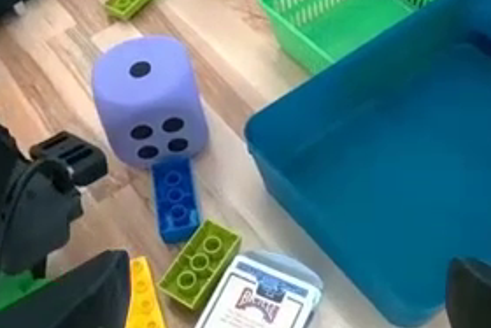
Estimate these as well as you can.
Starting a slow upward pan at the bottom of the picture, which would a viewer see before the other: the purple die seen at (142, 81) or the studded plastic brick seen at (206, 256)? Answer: the studded plastic brick
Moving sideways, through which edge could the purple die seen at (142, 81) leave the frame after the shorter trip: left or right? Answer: left
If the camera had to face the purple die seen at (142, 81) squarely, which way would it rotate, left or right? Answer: left
